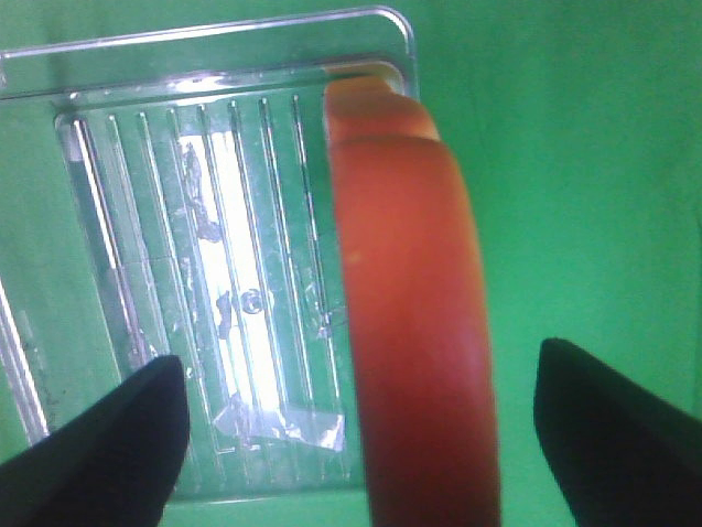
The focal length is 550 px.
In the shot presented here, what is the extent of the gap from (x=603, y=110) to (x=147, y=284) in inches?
7.18

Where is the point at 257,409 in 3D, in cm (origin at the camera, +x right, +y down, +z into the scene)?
(-4.0, 6.2, 23.6)

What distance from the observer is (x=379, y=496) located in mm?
78

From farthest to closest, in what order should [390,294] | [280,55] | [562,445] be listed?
[280,55], [562,445], [390,294]

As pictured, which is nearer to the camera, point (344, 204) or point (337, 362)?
point (344, 204)

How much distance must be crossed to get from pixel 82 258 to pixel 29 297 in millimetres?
28

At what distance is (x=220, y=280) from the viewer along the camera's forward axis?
0.218m

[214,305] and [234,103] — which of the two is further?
[214,305]

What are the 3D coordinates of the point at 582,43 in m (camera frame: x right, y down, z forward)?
(0.079, -0.076, 0.188)

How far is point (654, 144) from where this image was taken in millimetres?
199

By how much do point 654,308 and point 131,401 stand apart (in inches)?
7.84

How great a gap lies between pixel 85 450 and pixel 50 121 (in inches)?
6.23

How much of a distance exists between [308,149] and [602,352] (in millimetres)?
142

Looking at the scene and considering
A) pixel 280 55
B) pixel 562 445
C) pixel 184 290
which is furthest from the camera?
pixel 184 290

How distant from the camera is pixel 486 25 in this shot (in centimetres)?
18.6

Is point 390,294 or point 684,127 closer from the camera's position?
point 390,294

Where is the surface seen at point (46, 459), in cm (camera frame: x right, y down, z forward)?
(-4.2, 2.7, 7.9)

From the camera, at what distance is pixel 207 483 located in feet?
0.817

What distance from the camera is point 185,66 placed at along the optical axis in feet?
0.632

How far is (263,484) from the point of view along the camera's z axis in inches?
9.79

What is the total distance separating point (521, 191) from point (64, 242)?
0.574 ft

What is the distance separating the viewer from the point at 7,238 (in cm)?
21.4

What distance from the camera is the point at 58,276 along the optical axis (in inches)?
8.60
